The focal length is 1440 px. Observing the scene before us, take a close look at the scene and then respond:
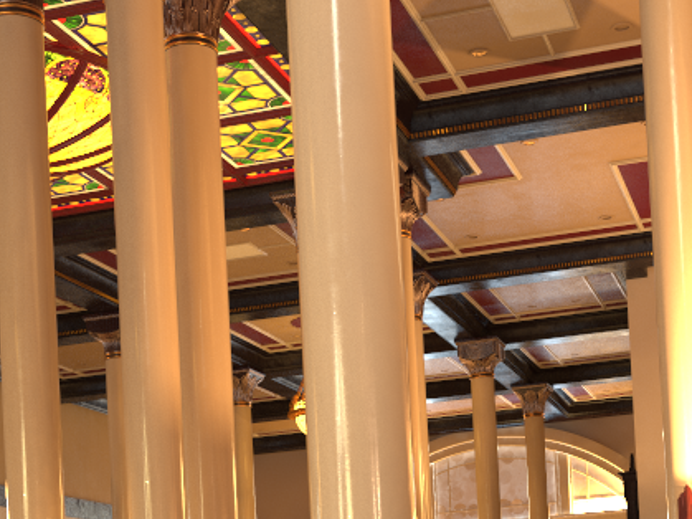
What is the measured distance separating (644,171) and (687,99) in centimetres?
692

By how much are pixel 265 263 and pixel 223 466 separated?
9.12 metres

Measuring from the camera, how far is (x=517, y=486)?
29936mm

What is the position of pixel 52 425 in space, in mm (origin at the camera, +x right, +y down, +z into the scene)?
(-1824, 1027, 9082)

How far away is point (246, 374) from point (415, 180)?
8.86m

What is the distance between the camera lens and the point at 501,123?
44.6 ft

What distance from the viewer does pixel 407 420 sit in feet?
15.8

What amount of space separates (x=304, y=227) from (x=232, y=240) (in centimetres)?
1261

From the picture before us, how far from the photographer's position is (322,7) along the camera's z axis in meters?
5.09

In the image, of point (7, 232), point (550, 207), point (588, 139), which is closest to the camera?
point (7, 232)

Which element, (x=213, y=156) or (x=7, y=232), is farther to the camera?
(x=213, y=156)

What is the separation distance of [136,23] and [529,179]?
24.0 ft

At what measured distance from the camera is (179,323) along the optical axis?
9.80 metres

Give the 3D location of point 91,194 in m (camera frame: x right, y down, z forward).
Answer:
(-2.63, -0.61, 15.60)

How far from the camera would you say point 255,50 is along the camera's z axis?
12451 millimetres

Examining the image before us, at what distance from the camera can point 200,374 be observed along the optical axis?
963 cm

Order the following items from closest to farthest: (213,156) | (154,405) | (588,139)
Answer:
(154,405) < (213,156) < (588,139)

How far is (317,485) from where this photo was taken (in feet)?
15.5

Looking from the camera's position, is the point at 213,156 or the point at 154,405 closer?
the point at 154,405

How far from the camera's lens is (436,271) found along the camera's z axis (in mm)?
18823

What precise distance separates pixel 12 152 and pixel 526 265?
1001 centimetres

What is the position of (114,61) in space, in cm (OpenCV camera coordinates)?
(-142, -114, 940)
